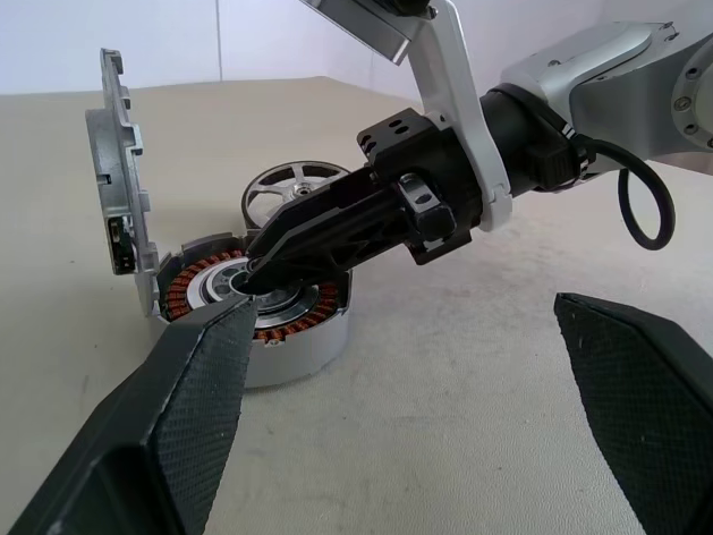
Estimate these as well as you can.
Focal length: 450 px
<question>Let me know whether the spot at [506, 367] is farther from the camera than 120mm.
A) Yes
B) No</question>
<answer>A</answer>
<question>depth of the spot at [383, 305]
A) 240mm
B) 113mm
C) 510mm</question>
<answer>A</answer>
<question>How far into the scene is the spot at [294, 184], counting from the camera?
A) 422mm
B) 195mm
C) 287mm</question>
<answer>C</answer>
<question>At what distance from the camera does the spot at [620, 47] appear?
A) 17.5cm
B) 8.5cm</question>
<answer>A</answer>
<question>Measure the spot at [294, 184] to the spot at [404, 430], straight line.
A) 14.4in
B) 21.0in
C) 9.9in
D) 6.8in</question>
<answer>D</answer>
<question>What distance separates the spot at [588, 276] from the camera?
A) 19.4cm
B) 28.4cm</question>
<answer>B</answer>
